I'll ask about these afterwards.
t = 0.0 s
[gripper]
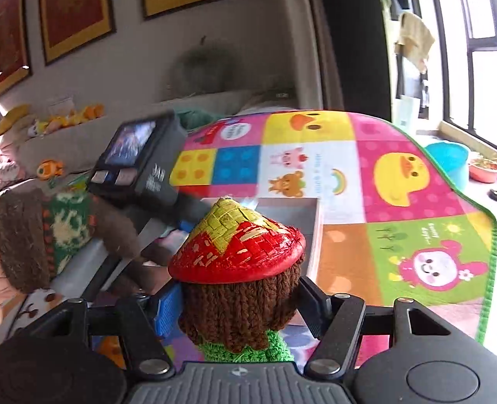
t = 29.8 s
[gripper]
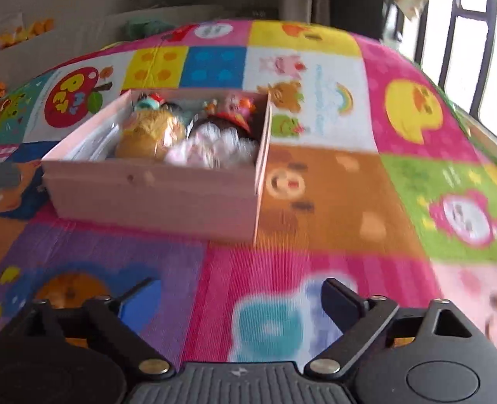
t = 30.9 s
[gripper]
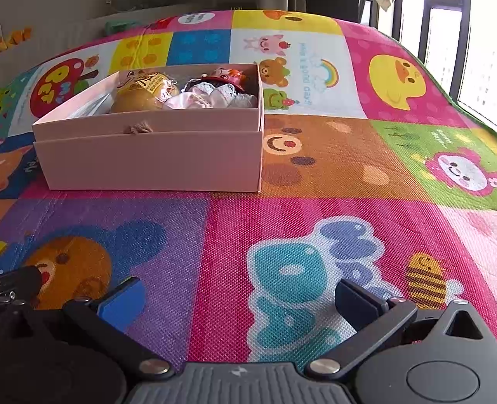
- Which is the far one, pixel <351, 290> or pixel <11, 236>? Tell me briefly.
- pixel <11, 236>
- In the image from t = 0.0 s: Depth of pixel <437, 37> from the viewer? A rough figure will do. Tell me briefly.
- The depth is 2.6 m.
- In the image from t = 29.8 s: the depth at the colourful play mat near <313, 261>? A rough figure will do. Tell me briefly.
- Estimated at 0.2 m.
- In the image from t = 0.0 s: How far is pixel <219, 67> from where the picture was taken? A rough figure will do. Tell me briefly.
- 1.3 m from the camera.
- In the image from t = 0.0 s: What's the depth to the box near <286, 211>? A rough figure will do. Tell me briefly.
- About 0.5 m from the camera.
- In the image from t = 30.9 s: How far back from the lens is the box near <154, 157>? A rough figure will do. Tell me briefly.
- Approximately 0.2 m.
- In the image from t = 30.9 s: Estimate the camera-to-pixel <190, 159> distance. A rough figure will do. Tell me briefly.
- I'd say 0.2 m.
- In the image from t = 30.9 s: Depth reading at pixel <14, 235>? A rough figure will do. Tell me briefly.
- Maybe 0.2 m.
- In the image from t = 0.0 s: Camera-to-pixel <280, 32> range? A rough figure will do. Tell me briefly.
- Roughly 1.2 m from the viewpoint.
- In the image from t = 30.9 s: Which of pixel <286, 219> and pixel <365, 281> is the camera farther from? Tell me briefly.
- It would be pixel <286, 219>.
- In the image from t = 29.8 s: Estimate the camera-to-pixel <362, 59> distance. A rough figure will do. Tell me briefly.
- Looks like 0.4 m.
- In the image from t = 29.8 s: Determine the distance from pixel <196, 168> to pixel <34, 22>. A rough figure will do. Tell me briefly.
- roughly 1.7 m
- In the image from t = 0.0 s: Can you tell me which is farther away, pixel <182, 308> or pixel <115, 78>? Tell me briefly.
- Pixel <115, 78>, by depth.
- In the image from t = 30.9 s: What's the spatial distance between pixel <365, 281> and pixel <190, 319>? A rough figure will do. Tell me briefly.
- Just about 0.1 m.
